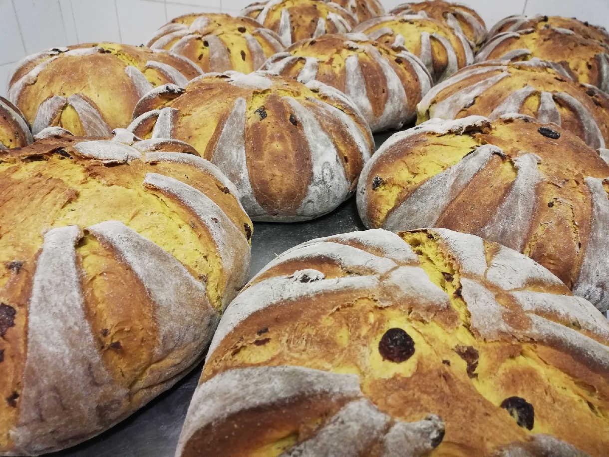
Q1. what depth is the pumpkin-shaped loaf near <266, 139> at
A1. Approximately 47 cm

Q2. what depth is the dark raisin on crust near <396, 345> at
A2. Approximately 30 cm

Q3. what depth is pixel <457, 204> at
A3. Approximately 41 cm

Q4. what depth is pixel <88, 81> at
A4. Approximately 51 cm

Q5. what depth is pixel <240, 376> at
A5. Approximately 30 cm

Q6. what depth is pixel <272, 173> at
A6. Approximately 46 cm

